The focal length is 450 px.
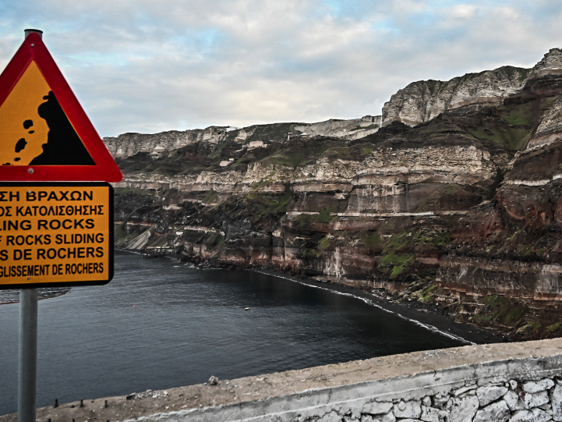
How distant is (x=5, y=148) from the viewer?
303 cm

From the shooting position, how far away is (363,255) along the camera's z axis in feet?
204

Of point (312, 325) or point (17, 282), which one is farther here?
point (312, 325)

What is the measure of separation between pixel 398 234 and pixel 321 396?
5815 cm

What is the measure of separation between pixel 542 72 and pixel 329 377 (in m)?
85.7

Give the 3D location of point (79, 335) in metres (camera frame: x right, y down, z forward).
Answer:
(-17.41, 10.95, 42.85)

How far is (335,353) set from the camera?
1373 inches

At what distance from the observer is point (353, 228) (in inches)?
2626

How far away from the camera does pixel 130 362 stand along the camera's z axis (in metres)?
35.0

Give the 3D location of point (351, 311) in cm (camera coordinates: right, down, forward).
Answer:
(777, 1077, 4808)

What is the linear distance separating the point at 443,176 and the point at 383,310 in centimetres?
2385

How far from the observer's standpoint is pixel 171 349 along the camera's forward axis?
37.7 m

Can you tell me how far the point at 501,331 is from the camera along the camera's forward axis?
116 feet

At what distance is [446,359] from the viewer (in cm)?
540

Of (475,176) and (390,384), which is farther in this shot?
(475,176)

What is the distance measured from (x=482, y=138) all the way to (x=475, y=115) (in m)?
6.36

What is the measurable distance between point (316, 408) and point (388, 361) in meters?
1.30

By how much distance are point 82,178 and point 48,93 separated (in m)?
0.56

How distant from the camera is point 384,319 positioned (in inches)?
1728

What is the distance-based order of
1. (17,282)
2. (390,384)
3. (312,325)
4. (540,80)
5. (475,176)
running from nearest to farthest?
(17,282) < (390,384) < (312,325) < (475,176) < (540,80)

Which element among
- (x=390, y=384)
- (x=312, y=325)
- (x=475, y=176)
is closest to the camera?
(x=390, y=384)

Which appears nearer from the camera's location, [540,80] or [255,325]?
[255,325]

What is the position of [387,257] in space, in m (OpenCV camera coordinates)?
(14.22, 6.16, 58.43)
